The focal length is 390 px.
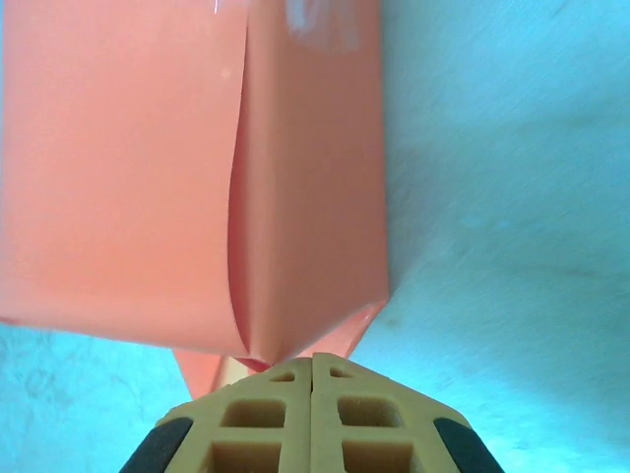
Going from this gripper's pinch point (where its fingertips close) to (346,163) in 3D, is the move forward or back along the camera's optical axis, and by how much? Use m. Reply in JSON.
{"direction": "forward", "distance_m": 0.021}

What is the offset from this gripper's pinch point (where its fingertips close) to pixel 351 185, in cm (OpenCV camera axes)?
(1.1, -4.8, 2.4)

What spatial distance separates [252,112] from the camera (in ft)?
0.284

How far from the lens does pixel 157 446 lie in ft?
0.187

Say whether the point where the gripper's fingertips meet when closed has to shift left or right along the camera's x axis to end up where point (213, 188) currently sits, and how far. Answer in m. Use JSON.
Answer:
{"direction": "left", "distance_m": 0.024}

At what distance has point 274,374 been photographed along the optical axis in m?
0.081

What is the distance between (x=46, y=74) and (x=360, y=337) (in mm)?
150

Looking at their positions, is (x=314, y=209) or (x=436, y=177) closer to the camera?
(x=314, y=209)

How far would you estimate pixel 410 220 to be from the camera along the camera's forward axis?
5.55 inches

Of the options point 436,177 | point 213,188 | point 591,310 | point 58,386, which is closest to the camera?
point 213,188

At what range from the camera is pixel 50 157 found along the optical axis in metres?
0.132

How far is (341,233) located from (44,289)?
100 millimetres

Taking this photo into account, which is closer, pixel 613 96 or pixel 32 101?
pixel 613 96

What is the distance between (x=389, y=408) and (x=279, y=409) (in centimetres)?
2.0

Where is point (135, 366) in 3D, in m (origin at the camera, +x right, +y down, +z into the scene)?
(-0.106, 0.079, 0.231)

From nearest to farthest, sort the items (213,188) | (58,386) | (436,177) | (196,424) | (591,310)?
(196,424) → (213,188) → (591,310) → (436,177) → (58,386)

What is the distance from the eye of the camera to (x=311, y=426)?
2.46 inches

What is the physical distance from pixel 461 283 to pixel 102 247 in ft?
0.373

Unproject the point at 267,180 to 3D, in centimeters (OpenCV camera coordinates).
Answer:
(-1.0, -1.2, 8.6)

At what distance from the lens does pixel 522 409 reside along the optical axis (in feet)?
0.395

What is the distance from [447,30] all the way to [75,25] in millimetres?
126

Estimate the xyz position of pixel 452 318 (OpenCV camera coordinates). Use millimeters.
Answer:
(48, 29, 133)

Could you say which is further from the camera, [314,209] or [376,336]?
[376,336]

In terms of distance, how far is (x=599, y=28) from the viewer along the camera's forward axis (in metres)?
0.112

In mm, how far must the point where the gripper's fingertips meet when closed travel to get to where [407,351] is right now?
59

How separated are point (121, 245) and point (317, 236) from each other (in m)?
0.056

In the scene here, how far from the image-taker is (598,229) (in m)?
0.111
